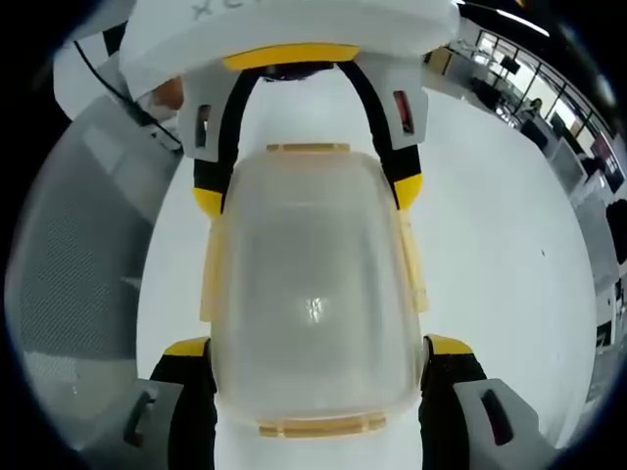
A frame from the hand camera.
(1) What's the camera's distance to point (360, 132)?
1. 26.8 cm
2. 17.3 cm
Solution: 1
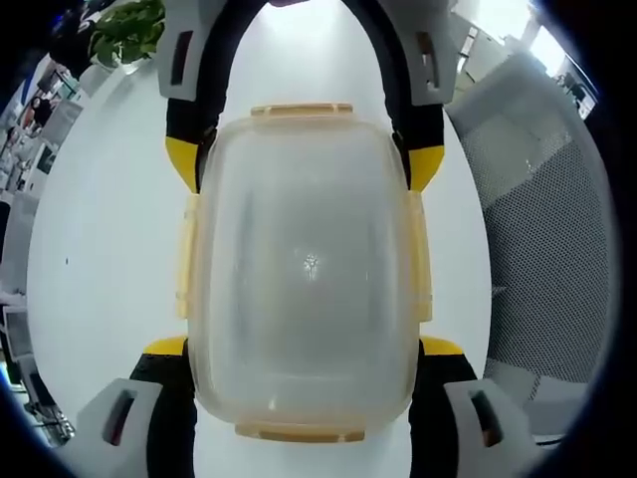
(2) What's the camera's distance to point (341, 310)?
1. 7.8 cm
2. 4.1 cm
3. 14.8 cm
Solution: 3
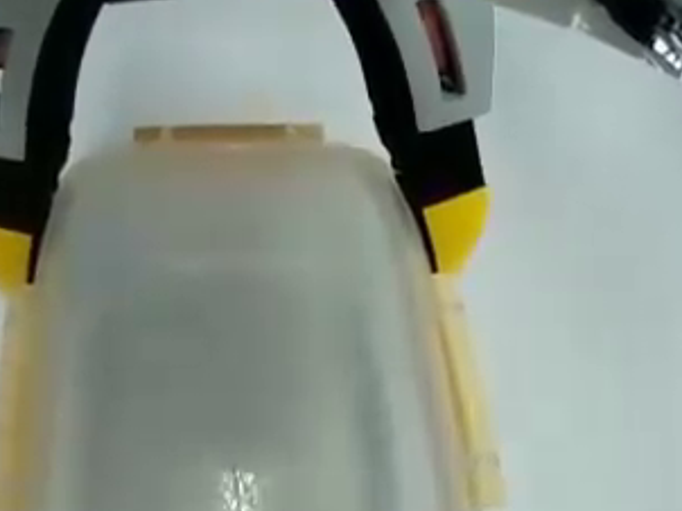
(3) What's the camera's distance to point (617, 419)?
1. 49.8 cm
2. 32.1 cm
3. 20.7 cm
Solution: 3
